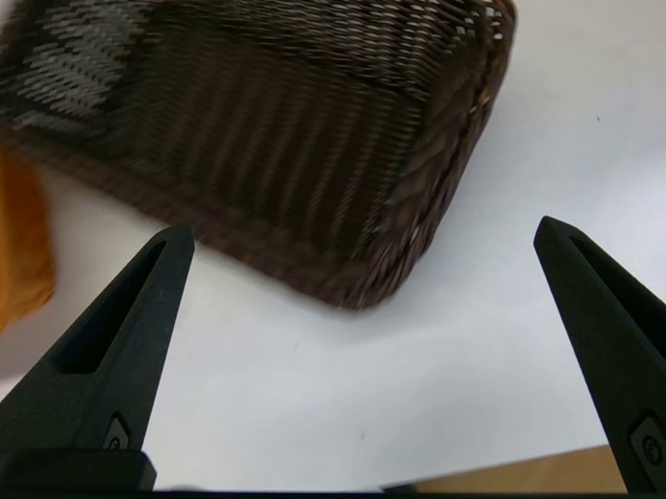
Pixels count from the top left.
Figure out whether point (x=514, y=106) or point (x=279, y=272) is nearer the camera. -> point (x=279, y=272)
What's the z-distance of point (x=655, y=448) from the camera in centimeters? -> 7.8
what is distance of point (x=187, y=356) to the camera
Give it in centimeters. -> 34.5
